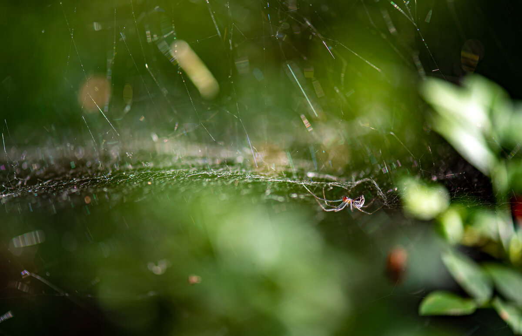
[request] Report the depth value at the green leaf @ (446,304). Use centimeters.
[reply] Maybe 7.2 centimeters.
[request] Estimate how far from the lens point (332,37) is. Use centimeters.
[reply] Estimated at 12.5 centimeters.
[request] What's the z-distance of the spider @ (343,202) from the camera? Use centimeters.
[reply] The camera is 8.9 centimeters from the spider @ (343,202).
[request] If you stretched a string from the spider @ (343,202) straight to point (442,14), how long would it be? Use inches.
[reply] Looks like 3.5 inches.
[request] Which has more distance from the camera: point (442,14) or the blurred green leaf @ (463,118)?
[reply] It's point (442,14).
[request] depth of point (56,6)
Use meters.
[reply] Looks like 0.120 meters.
